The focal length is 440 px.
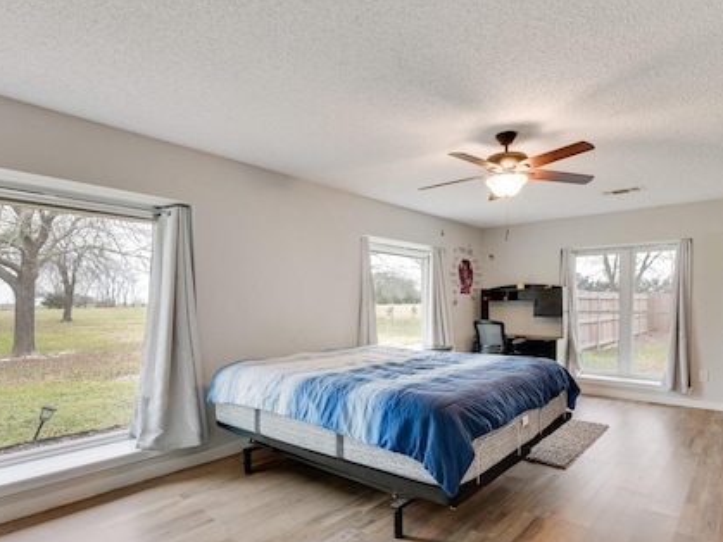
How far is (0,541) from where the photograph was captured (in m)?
2.28

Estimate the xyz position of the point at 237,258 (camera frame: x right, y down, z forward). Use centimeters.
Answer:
(-104, -9, 375)

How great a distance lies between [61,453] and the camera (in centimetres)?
294

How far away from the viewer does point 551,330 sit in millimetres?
6018

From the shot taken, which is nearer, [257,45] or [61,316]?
[257,45]

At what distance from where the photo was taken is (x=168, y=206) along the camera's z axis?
11.3ft

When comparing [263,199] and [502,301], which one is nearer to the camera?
[263,199]

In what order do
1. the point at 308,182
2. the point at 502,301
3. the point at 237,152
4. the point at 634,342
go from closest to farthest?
the point at 237,152 < the point at 308,182 < the point at 634,342 < the point at 502,301

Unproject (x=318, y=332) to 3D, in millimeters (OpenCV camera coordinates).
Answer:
(-424, 636, 4342)

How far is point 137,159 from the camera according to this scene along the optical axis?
10.6 ft

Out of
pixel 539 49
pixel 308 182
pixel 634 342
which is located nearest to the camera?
pixel 539 49

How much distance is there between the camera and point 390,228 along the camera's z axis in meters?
5.23

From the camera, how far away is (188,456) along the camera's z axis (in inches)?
130

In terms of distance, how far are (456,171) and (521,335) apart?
3254 mm

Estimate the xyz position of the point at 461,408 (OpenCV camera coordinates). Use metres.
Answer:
(0.52, 0.71, 2.16)

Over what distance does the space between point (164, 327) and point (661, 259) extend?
560 cm

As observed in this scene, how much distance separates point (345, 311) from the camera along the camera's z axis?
15.2 ft

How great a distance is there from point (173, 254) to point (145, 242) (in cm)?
42

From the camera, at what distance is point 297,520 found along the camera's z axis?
2.43 meters

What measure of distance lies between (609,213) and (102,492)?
6053 mm

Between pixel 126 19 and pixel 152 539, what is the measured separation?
2.51 meters

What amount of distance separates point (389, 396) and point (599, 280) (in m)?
4.65

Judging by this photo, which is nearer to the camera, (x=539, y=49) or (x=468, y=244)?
(x=539, y=49)
